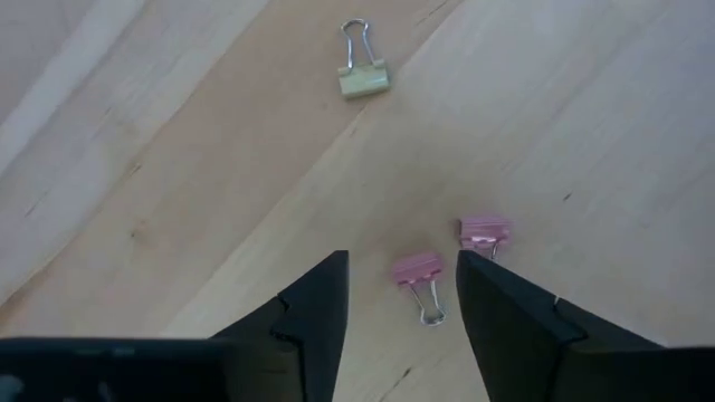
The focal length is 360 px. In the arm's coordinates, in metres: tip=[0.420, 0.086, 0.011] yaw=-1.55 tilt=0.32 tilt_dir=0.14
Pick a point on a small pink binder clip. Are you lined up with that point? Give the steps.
Small pink binder clip: at (485, 235)
Going straight down, the gripper lands at: (392, 260)
Error right in the picture ≈ 0.030 m
Error up in the picture ≈ 0.008 m
Picture right, in the arm's axes = (cos(yaw), sin(yaw)) = (cos(-1.55), sin(-1.55)) = (0.021, -1.000)
Picture up, in the arm's axes = (-sin(yaw), cos(yaw)) = (1.000, 0.021)
Move = error right * picture right + error up * picture up = 0.030 * (0.021, -1.000) + 0.008 * (1.000, 0.021) = (0.009, -0.030) m
New position = tip + move = (0.420, 0.086) + (0.009, -0.030) = (0.429, 0.056) m
Length of the move = sqrt(0.009^2 + (-0.030)^2) = 0.031 m
Lined up (within 0.02 m)? 0.031 >= 0.02, so no
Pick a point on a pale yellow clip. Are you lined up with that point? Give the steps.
Pale yellow clip: at (363, 77)
Going straight down, the gripper lands at: (392, 260)
Error right in the picture ≈ -0.010 m
Error up in the picture ≈ 0.060 m
Picture right, in the arm's axes = (cos(yaw), sin(yaw)) = (cos(-1.55), sin(-1.55)) = (0.021, -1.000)
Picture up, in the arm's axes = (-sin(yaw), cos(yaw)) = (1.000, 0.021)
Move = error right * picture right + error up * picture up = -0.010 * (0.021, -1.000) + 0.060 * (1.000, 0.021) = (0.060, 0.011) m
New position = tip + move = (0.420, 0.086) + (0.060, 0.011) = (0.480, 0.097) m
Length of the move = sqrt(0.060^2 + 0.011^2) = 0.061 m
Lined up (within 0.02 m)? 0.061 >= 0.02, so no
